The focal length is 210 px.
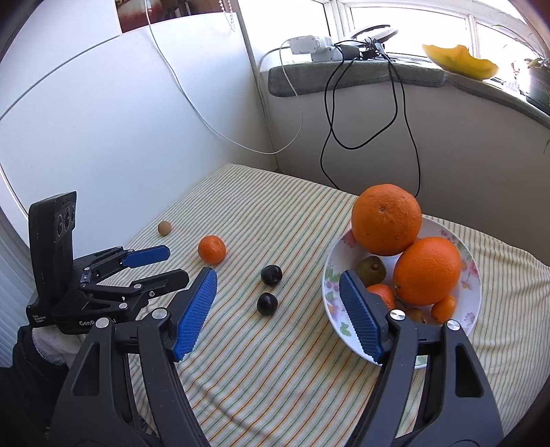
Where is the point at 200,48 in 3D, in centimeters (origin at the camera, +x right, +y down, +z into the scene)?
(-16.5, -36.6, 32.8)

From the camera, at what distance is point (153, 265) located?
282 mm

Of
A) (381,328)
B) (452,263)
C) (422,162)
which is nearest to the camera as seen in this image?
(381,328)

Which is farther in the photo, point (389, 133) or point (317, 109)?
point (317, 109)

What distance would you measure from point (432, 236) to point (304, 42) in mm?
480

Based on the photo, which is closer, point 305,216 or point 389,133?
point 305,216

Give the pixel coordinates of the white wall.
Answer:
(103, 120)

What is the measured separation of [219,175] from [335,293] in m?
0.36

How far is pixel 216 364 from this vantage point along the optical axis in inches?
6.40

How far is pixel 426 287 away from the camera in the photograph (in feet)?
0.44

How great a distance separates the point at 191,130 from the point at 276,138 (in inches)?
9.97

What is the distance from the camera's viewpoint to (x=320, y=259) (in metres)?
0.24

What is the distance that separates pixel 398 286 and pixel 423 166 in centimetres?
34.9

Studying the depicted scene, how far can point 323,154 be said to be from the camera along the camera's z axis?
20.13 inches

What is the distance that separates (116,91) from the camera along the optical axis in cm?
23.9

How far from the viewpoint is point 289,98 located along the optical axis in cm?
45.8

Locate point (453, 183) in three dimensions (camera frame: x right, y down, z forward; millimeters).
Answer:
(385, -73, 335)

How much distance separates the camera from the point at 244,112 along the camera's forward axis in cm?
49.4
